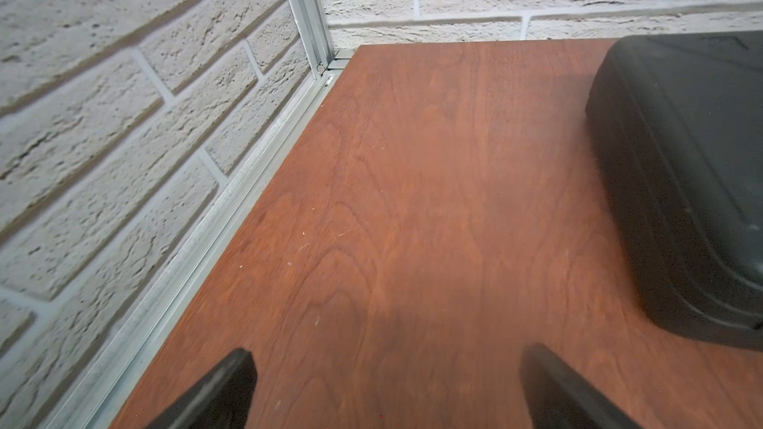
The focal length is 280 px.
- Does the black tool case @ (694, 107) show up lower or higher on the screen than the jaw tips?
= higher
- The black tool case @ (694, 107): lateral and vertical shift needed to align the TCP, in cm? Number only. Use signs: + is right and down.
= [+16.0, -5.9]
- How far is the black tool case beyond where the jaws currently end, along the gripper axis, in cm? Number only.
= 9.0
